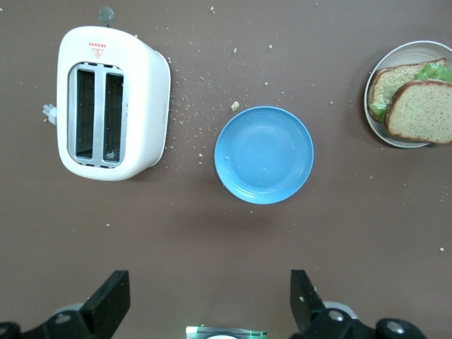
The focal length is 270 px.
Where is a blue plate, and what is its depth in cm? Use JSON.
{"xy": [264, 148], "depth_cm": 56.1}
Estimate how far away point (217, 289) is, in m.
0.639
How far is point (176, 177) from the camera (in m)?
0.580
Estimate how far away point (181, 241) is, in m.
0.612
